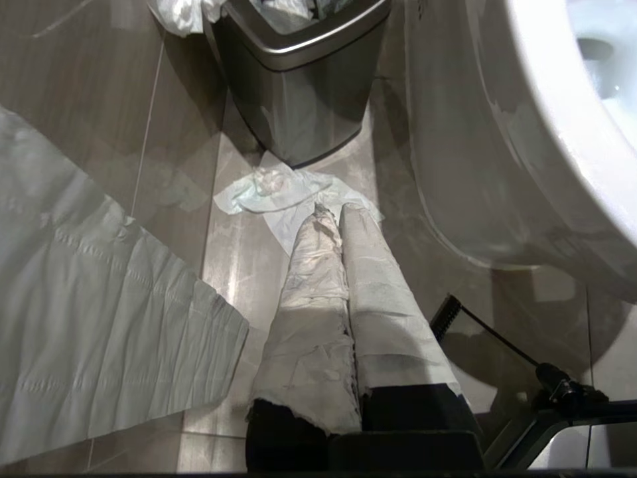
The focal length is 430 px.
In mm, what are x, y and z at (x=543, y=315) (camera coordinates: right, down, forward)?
(340, 116, 659)

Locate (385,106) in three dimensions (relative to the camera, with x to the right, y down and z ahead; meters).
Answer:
(0.119, -0.234, 0.769)

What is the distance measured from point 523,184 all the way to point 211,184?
48.5cm

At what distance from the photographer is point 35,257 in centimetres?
13.2

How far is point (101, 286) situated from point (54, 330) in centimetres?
3.3

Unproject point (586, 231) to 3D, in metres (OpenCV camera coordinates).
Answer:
(0.185, -0.005, 0.303)

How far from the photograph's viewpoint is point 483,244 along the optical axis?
623 millimetres

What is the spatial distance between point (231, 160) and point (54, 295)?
61.1 cm

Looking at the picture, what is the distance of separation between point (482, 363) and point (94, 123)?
23.18 inches

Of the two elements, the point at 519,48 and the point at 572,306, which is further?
the point at 572,306

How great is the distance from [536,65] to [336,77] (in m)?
0.258

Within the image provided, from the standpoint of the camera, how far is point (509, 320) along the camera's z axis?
2.149 feet

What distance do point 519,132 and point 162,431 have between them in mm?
534

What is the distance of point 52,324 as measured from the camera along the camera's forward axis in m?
0.144

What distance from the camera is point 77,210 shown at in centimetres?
15.2

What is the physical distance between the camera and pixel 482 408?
62.4cm

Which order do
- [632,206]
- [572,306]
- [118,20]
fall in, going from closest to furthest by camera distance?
[632,206]
[118,20]
[572,306]

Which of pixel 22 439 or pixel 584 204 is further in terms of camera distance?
pixel 584 204

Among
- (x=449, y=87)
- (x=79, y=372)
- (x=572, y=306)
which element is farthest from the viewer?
(x=572, y=306)

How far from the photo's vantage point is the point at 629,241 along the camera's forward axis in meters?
0.271

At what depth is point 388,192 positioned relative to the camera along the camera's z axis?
0.716 metres

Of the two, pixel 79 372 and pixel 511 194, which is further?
pixel 511 194

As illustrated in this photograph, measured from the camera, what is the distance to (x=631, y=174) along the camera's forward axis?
282mm
